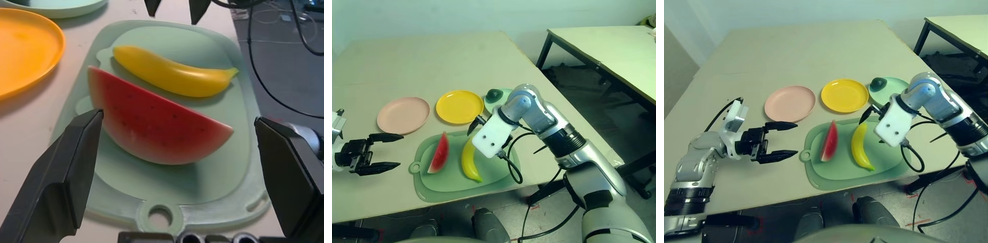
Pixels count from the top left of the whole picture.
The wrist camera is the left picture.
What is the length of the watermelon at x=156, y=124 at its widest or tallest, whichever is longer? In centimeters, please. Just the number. 11.2
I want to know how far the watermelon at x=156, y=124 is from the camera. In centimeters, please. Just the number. 22.1
